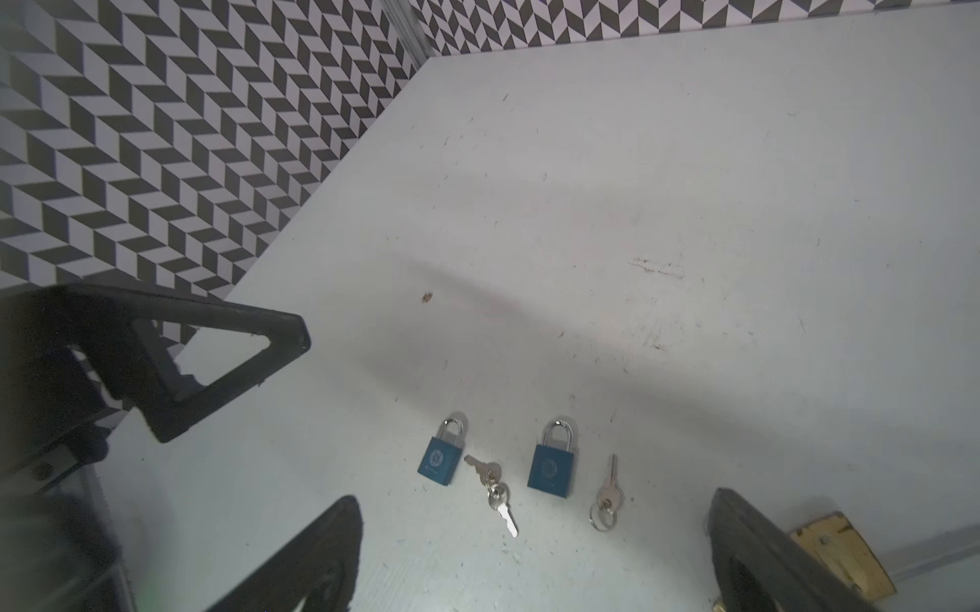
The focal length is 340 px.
(1) Seen from the camera, which direction should I sweep my arm to get from the keys @ (608,495) over to the blue padlocks @ (438,465): right or left?
A) left
B) right
Solution: A
(2) A lid slides in horizontally and hides the keys @ (608,495) only after hiding the blue padlocks @ (438,465). From which side of the image does it enter: right or left?
A) left
B) right
Solution: A
